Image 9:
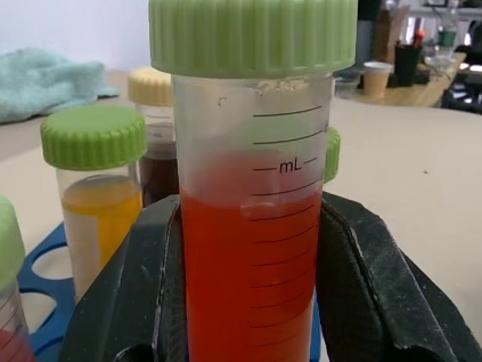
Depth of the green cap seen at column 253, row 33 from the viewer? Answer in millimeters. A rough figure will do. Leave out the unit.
63

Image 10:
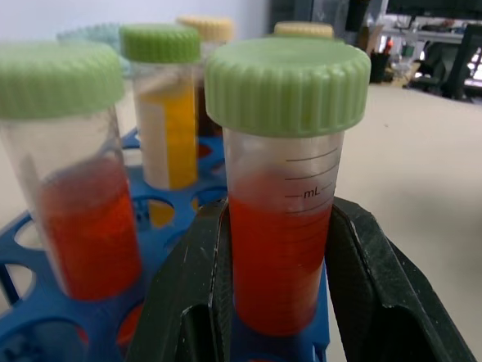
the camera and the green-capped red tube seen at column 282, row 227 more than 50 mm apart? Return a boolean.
true

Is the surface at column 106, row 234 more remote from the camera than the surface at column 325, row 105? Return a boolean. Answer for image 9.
true

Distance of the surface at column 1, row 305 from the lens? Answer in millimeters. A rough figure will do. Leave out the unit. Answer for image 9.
96

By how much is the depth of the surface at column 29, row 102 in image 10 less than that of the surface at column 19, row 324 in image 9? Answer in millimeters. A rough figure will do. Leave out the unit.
22

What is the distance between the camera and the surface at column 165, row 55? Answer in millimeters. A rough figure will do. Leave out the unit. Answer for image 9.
70

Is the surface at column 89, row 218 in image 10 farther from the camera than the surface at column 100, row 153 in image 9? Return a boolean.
false

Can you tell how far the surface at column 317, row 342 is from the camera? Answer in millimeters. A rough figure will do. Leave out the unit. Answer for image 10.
94

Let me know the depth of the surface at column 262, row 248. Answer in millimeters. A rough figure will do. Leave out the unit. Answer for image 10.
83

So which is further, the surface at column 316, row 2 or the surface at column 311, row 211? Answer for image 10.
surface at column 316, row 2

